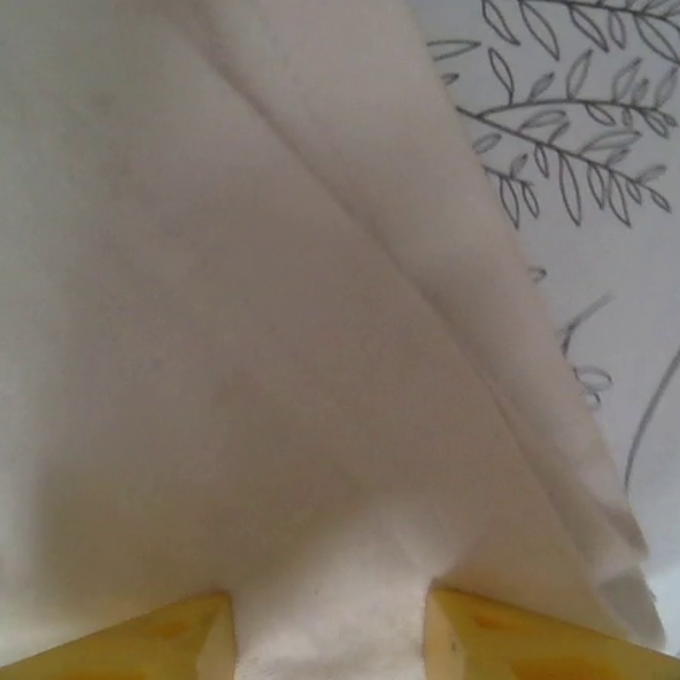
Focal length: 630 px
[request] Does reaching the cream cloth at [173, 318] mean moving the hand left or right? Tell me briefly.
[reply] left
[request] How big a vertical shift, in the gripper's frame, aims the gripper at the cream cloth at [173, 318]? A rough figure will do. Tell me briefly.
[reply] The cream cloth at [173, 318] is 4 centimetres up.
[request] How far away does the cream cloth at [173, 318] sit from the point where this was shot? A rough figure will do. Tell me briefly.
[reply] Its depth is about 8 centimetres.
